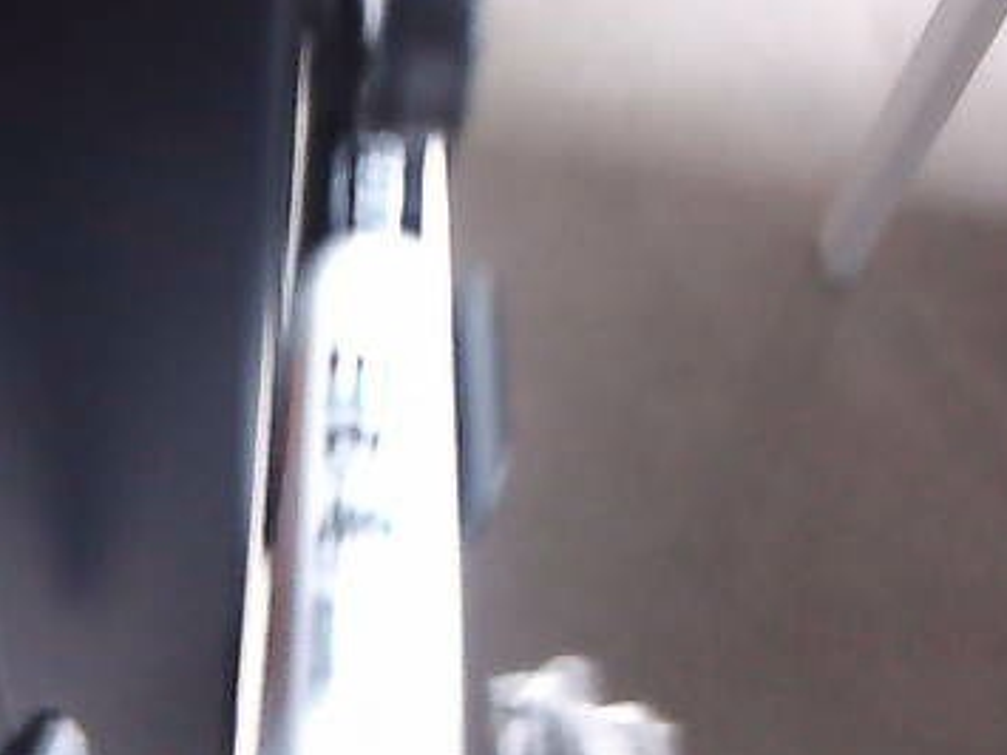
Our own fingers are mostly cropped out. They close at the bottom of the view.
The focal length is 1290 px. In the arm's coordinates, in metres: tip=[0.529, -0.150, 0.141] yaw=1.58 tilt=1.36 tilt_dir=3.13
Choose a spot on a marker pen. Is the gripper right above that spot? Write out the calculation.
Marker pen: pixel (347, 594)
Where the gripper would land: (298, 722)
Error right in the image ≈ 0.003 m
Error up in the image ≈ 0.006 m
Image right, in the arm's axes = (cos(yaw), sin(yaw)) = (cos(1.58), sin(1.58)) = (-0.009, 1.000)
Image up, in the arm's axes = (-sin(yaw), cos(yaw)) = (-1.000, -0.009)
Move = error right · image right + error up · image up = 0.003 · (-0.009, 1.000) + 0.006 · (-1.000, -0.009) = (-0.006, 0.003) m
Target = tip + move = (0.529, -0.150) + (-0.006, 0.003) = (0.523, -0.147) m
Length of the move = √((-0.006)² + 0.003²) = 0.007 m
Lined up (within 0.02 m)? 0.007 < 0.02, so yes
